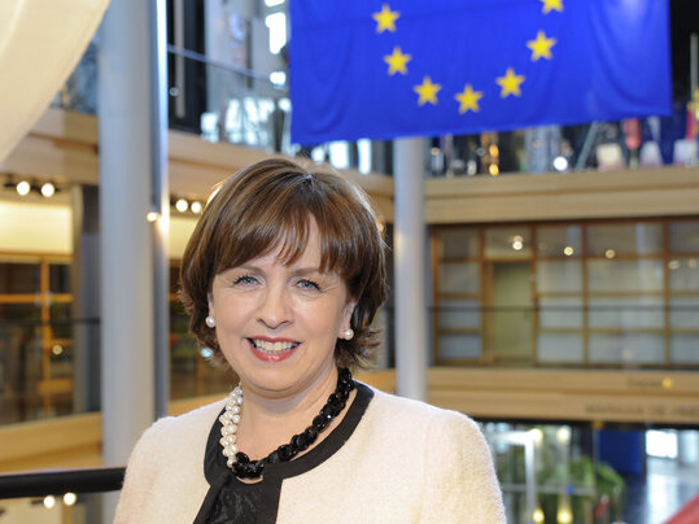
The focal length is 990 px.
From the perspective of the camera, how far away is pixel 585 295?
58.1 feet

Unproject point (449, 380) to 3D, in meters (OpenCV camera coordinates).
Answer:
(1.70, 2.02, 16.67)

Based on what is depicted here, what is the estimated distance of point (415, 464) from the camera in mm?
1487

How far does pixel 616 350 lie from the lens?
15432mm

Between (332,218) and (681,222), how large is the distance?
54.4 ft

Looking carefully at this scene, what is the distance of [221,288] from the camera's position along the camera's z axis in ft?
5.39

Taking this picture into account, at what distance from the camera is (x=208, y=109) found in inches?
540

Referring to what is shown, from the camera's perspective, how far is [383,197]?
58.2 ft

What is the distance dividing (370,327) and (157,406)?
9403mm

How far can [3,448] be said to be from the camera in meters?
10.5

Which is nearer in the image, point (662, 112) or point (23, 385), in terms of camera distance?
point (662, 112)

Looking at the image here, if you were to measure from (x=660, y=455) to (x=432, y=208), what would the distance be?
5849mm

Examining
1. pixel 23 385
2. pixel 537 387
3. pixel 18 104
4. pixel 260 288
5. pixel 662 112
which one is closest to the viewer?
pixel 18 104

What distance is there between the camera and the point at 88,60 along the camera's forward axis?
36.6 feet

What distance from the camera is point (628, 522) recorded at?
1616 centimetres

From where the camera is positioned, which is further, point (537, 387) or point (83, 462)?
point (537, 387)

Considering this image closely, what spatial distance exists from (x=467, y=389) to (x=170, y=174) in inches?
255

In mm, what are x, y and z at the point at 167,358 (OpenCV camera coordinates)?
(-2066, 1100, 11211)

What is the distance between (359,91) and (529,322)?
9.09 metres

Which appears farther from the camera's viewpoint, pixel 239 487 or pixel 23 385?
pixel 23 385

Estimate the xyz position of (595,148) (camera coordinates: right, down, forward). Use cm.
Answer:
(412, -190, 1649)

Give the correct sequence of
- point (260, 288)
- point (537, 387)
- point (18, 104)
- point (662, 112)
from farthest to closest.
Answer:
point (537, 387), point (662, 112), point (260, 288), point (18, 104)

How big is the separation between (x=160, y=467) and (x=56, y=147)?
10.6 metres
